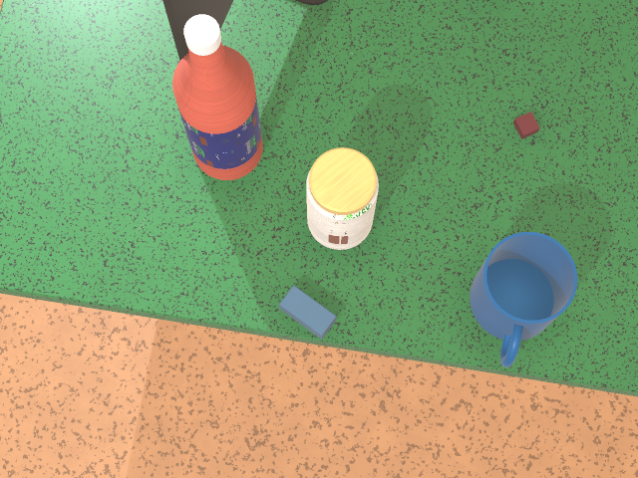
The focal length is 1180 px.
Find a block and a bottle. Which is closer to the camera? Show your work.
Block: at (307, 312), depth ≈ 120.7 cm
Bottle: at (217, 103), depth ≈ 107.1 cm
Comparison: 107.1 < 120.7
Answer: bottle
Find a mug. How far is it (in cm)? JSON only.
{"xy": [522, 289], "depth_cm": 123.7}
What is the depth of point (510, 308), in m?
1.232
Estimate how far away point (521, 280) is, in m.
1.239
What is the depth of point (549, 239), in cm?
114.6
